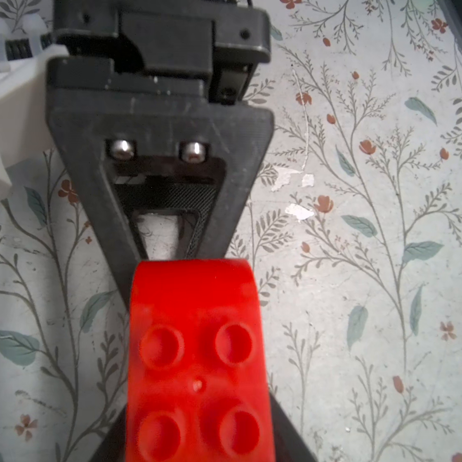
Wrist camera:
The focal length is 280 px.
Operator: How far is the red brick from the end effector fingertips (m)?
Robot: 0.039
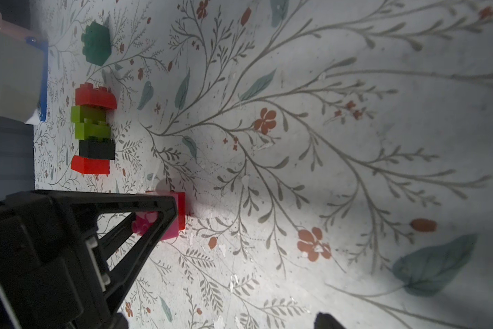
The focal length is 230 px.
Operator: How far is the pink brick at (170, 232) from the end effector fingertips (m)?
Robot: 0.105
